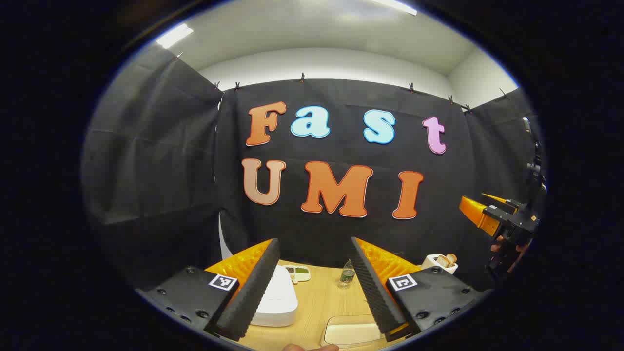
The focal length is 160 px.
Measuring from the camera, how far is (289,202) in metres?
0.878

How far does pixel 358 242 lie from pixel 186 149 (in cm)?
100.9

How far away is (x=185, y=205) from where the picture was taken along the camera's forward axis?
653 mm

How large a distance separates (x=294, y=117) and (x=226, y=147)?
568mm

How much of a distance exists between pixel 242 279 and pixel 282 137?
0.916 metres

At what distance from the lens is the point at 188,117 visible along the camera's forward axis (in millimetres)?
690

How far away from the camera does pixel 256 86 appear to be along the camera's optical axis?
99.0 cm

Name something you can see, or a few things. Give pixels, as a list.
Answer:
- wooden table [317, 302]

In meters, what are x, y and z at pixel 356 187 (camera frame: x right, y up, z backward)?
(0.223, -0.057, -0.760)

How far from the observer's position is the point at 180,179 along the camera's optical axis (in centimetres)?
63.7

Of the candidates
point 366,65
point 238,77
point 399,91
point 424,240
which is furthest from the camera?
point 238,77

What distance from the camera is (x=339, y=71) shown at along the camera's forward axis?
0.881 meters

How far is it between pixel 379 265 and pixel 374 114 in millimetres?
867

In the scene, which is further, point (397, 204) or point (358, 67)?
point (358, 67)

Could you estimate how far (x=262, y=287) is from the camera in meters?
0.078

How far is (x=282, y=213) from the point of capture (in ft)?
2.927

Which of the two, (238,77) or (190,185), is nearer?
(190,185)

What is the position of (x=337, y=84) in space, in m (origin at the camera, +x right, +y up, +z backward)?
(0.164, 0.676, -0.818)
